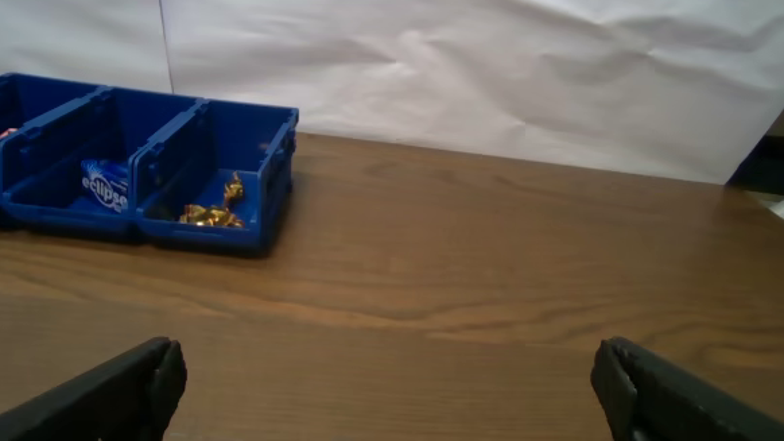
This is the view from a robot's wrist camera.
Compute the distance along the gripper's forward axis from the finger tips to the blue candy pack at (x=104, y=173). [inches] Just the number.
10.7

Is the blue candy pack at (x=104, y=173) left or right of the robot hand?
left

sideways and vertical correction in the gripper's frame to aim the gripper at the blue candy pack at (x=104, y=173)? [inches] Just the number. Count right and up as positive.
-10.2, -3.4

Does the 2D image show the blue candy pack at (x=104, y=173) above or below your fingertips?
above

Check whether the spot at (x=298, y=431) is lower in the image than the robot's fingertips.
yes

